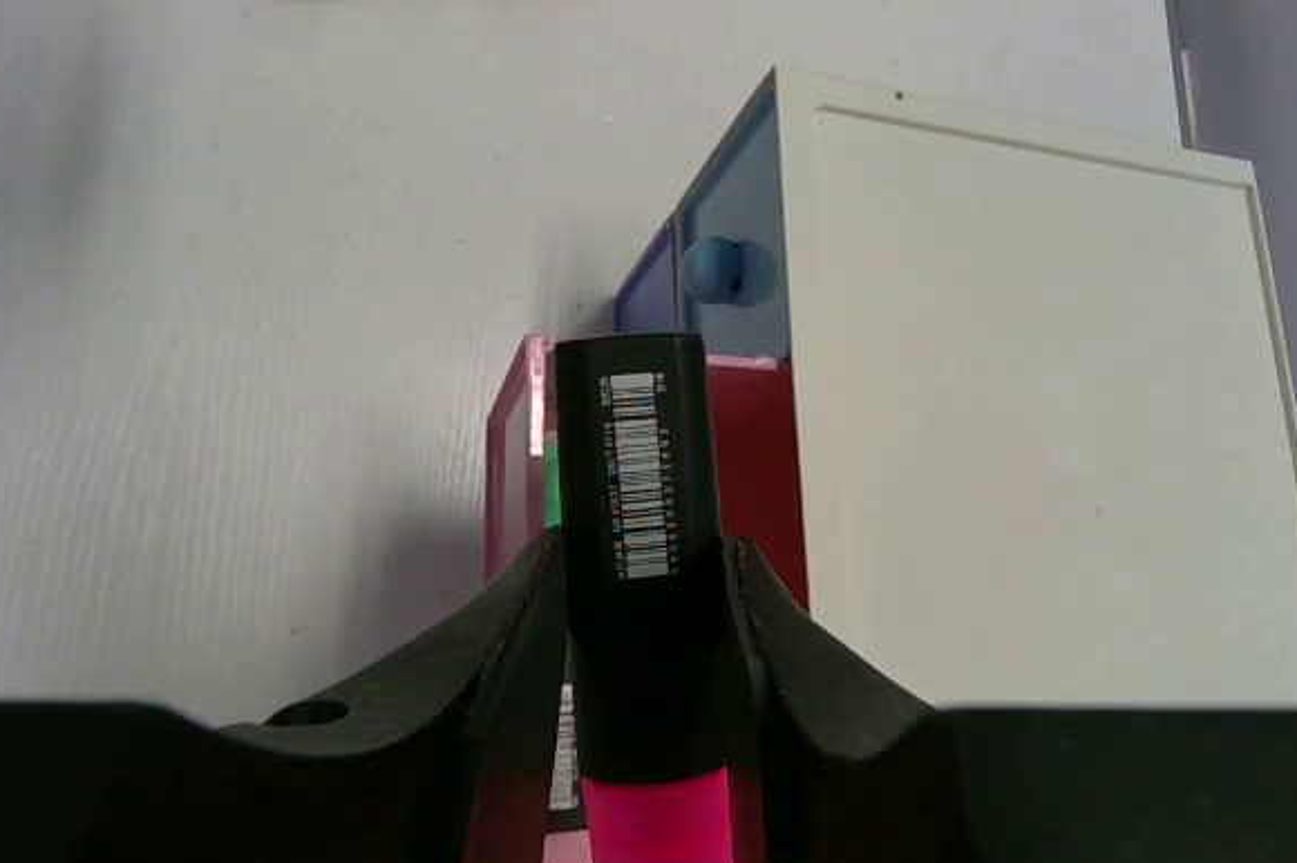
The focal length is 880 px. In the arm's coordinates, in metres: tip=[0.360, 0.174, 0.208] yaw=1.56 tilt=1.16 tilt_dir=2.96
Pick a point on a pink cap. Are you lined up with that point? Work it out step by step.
Pink cap: pixel (663, 861)
Where the gripper would land if it went straight down: (647, 557)
Offset right in the picture ≈ 0.004 m
Offset up in the picture ≈ -0.049 m
Picture right, in the arm's axes = (cos(yaw), sin(yaw)) = (cos(1.56), sin(1.56)) = (0.011, 1.000)
Picture up, in the arm's axes = (-sin(yaw), cos(yaw)) = (-1.000, 0.011)
Move = offset right * picture right + offset up * picture up = 0.004 * (0.011, 1.000) + (-0.049) * (-1.000, 0.011) = (0.049, 0.003) m
Target = tip + move = (0.360, 0.174) + (0.049, 0.003) = (0.409, 0.177) m
Length of the move = sqrt(0.049^2 + 0.003^2) = 0.049 m
Lined up (within 0.02 m)? 0.049 >= 0.02, so no
